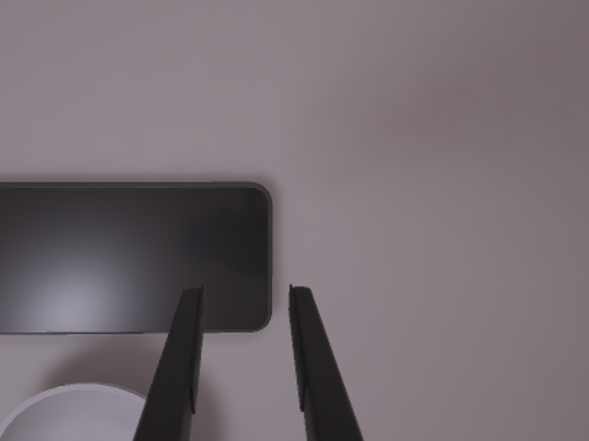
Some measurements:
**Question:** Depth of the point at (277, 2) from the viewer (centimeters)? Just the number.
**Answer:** 21.8

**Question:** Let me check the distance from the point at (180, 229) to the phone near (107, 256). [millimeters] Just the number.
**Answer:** 37

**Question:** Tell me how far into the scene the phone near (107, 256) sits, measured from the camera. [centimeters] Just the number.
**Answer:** 22.6

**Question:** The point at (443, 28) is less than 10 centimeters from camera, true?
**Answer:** No.

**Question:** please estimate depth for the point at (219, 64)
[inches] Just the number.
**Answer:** 8.7

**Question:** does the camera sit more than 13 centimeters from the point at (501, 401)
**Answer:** Yes.

